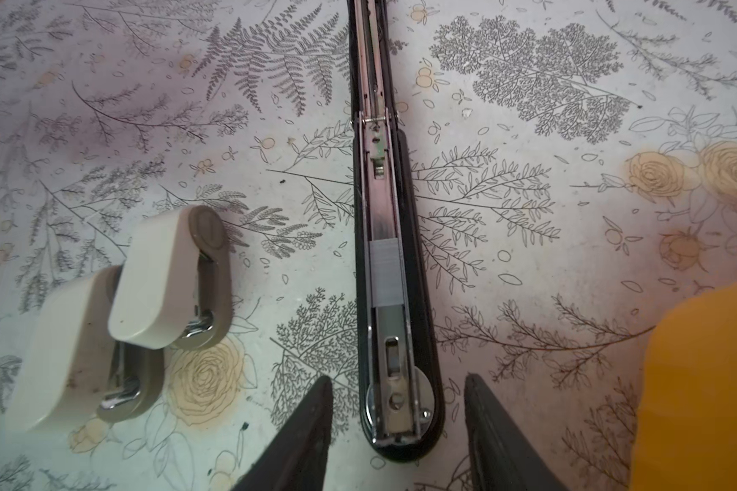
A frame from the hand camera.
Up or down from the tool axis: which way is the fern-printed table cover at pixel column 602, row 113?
up

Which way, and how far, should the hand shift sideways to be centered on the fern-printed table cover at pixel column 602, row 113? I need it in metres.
right by 0.123 m

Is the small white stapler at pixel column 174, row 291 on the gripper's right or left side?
left

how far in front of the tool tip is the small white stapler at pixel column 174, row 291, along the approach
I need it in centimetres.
3.5 cm

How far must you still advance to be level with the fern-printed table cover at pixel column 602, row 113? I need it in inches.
4.6 in

